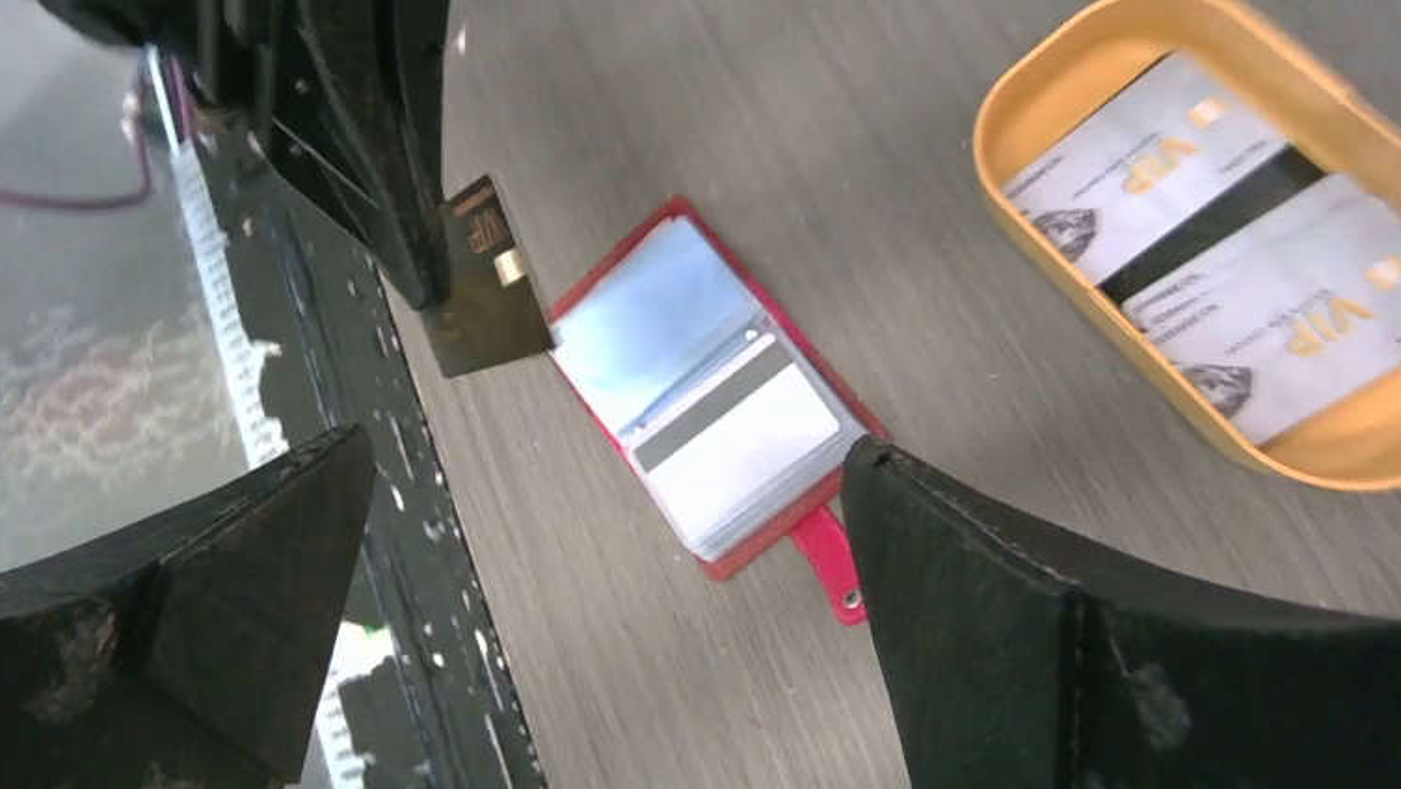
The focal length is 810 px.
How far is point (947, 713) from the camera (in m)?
0.10
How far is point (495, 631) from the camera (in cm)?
41.4
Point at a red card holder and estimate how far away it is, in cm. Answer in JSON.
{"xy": [806, 520], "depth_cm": 35.7}
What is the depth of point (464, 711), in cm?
41.7
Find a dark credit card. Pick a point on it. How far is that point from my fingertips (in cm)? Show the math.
Where the fingertips would meet: at (603, 450), depth: about 14.9 cm
Dark credit card: at (488, 332), depth: about 25.8 cm
Forward = object depth - fingertip depth = 25.8 - 14.9 = 10.9 cm
Right of the fingertips: about -3.9 cm
Down from the fingertips: about -2.5 cm
Straight-line distance = sqrt(forward^2 + right^2 + down^2) = sqrt(10.9^2 + (-3.9)^2 + (-2.5)^2) = 11.8 cm
